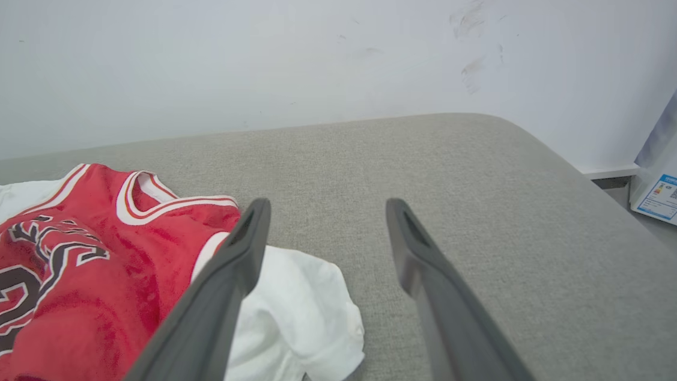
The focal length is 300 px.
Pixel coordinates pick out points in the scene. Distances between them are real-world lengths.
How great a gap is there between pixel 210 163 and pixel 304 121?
0.300 meters

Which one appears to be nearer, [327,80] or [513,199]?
[513,199]

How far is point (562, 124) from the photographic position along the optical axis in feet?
2.285

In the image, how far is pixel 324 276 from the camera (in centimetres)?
20.1

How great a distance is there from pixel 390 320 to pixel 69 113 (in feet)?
2.422

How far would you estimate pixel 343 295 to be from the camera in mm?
205

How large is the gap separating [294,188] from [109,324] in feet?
0.640

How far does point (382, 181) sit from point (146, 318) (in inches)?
9.38

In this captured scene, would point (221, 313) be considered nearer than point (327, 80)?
Yes

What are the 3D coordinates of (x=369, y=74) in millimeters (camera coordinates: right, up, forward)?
(60, 231, 586)

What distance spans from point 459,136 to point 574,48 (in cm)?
42.3

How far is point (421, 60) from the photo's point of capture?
58.1cm

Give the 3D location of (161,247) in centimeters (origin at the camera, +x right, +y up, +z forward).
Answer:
(-12.7, -4.1, 20.4)

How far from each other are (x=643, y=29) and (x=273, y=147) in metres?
0.784

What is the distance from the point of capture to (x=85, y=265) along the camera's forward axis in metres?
0.166

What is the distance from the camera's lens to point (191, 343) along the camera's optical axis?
58mm

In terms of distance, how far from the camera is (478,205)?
29.1 centimetres

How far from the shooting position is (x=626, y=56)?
613 mm

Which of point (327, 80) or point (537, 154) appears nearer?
point (537, 154)

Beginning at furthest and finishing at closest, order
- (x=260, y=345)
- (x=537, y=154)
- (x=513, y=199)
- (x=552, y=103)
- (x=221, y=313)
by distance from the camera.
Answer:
(x=552, y=103) > (x=537, y=154) > (x=513, y=199) > (x=260, y=345) > (x=221, y=313)

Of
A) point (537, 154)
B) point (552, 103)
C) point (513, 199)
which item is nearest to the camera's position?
point (513, 199)

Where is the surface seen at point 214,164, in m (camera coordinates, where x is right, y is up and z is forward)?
(-0.157, 0.033, 0.362)

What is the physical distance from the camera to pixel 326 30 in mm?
533
